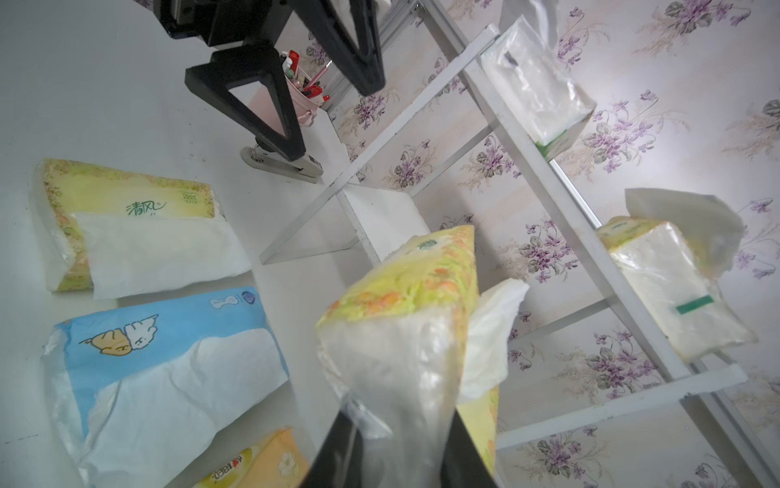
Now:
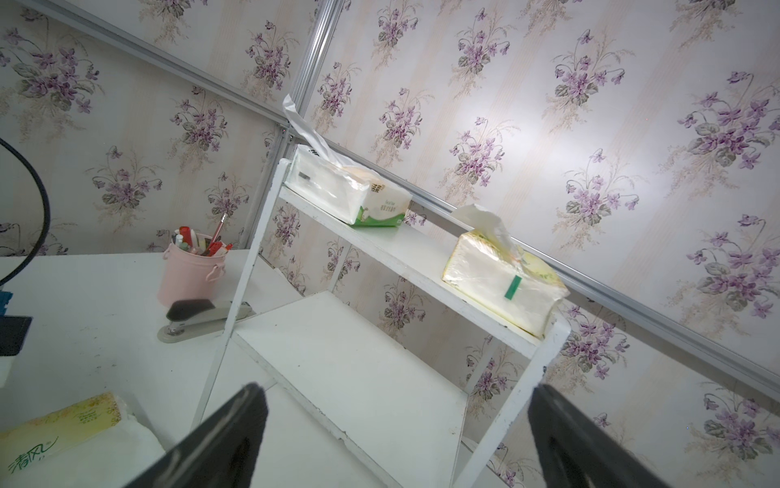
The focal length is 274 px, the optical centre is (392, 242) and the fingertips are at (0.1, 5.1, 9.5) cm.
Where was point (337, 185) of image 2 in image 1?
[550, 91]
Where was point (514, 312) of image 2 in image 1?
[672, 326]
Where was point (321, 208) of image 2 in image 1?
[511, 107]
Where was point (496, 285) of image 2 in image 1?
[671, 291]
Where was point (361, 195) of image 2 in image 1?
[575, 117]
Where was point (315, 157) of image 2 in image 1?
[537, 42]
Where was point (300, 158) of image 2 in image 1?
[516, 35]
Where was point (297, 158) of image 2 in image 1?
[511, 33]
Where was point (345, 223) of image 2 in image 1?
[532, 139]
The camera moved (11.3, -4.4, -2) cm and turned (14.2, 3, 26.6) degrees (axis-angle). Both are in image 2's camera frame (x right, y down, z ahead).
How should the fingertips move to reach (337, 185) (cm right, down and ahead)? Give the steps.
Match in image 1: (550, 91)
Lens distortion: small
Without the rotation = (550, 91) rotated by (-14.2, -3, -26.6) degrees = (457, 128)
Shift in x = 457 - 337 = 120 px
Pixels from centre = 457 - 392 = 65 px
Depth = (focal length · move right - pixels from centre · move ahead) / shift = (274 · 11.3 - 65 · (-2)) / 120 = (3096.2 - (-130)) / 120 = 3226.2 / 120 = 26.9 cm
Right of the camera ≈ -5.4 cm
Down from the camera ≈ -5.2 cm
From the fingertips = (right, down, depth) - fingertips = (-5.4, -5.2, 26.9) - (0.1, 5.1, 9.5) = (-5.5, -10.3, 17.4) cm
Between the fingers? no
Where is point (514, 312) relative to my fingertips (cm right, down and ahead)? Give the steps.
Match in image 1: (672, 326)
Lens distortion: small
Without the rotation = (672, 326) rotated by (-14.2, -3, -26.6) degrees = (679, 260)
Shift in x = 679 - 514 = 165 px
Pixels from centre = 679 - 392 = 287 px
Depth = (focal length · move right - pixels from centre · move ahead) / shift = (274 · 11.3 - 287 · (-2)) / 165 = (3096.2 - (-574)) / 165 = 3670.2 / 165 = 22.2 cm
Right of the camera ≈ 9.9 cm
Down from the camera ≈ 5.3 cm
From the fingertips = (right, down, depth) - fingertips = (9.9, 5.3, 22.2) - (0.1, 5.1, 9.5) = (9.8, 0.2, 12.7) cm
Between the fingers? no
